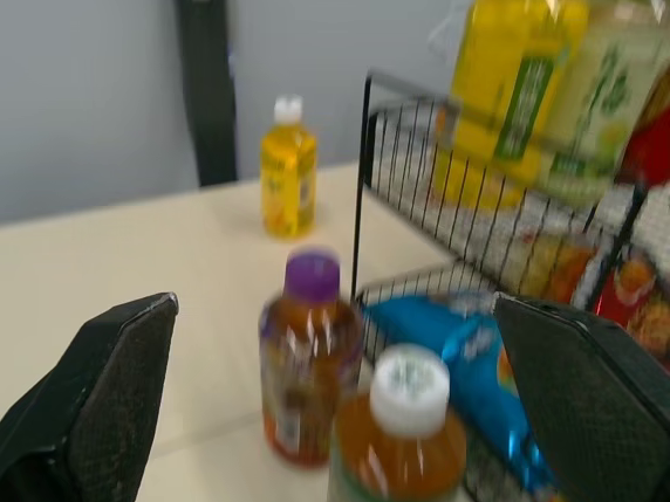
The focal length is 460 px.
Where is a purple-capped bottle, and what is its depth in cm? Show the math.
Pixel: (309, 327)
Edges: (261, 357), (360, 357)
Apparent size = 360 - 261 = 99 px
Real size ≈ 5.6 cm
Depth = focal length × real size / apparent size = 460 × 5.6 / 99 = 26.0 cm
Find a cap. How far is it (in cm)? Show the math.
Pixel: (410, 378)
Edges: (370, 390), (449, 390)
Apparent size = 449 - 370 = 79 px
Real size ≈ 3.0 cm
Depth = focal length × real size / apparent size = 460 × 3.0 / 79 = 17.5 cm
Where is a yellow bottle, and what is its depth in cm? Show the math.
Pixel: (288, 145)
Edges: (288, 97), (288, 236)
Apparent size = 236 - 97 = 139 px
Real size ≈ 15.4 cm
Depth = focal length × real size / apparent size = 460 × 15.4 / 139 = 51.0 cm
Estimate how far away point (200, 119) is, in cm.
73.9
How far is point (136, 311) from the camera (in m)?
0.083
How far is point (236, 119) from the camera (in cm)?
77.1
